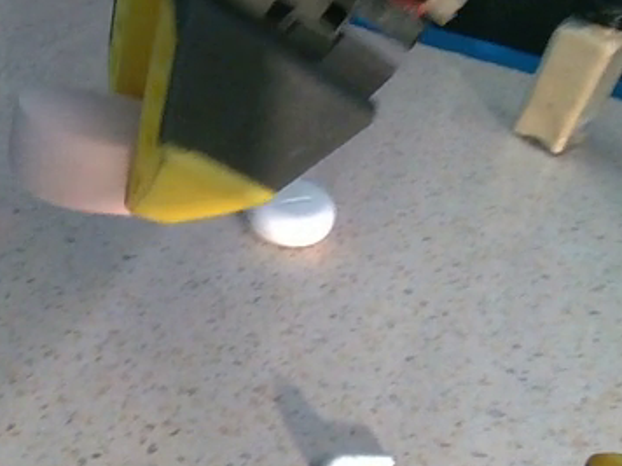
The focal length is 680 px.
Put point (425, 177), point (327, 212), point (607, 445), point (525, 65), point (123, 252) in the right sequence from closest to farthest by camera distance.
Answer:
point (607, 445) → point (123, 252) → point (327, 212) → point (425, 177) → point (525, 65)

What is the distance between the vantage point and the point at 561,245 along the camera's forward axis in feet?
1.380

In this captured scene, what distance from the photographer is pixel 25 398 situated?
257mm

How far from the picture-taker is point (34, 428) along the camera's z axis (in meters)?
0.248

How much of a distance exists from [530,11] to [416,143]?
0.266m

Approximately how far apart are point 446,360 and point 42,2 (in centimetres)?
45.0

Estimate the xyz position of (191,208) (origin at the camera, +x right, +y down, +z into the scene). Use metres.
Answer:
(-0.033, -0.007, 0.184)

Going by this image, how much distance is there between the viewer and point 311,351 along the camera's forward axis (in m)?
0.311

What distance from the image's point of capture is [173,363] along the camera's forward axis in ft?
0.945

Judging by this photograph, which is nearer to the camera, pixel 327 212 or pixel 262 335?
pixel 262 335

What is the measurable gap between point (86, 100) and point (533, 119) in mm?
388

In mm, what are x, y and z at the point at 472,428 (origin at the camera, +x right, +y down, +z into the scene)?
(67, 83, 297)

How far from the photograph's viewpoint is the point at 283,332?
317 mm

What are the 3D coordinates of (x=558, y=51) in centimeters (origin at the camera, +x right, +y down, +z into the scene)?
(16.3, -12.1, 47.7)

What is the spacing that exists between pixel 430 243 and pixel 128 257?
0.170 meters

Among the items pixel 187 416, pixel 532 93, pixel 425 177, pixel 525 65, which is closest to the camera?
pixel 187 416

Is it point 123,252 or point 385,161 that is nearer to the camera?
point 123,252

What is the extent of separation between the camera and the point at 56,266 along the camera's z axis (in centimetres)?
31.7

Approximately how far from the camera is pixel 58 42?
500mm

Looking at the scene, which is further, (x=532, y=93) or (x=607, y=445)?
(x=532, y=93)

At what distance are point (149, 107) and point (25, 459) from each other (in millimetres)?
148

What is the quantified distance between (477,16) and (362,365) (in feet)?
1.559

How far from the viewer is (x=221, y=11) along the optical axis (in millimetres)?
149
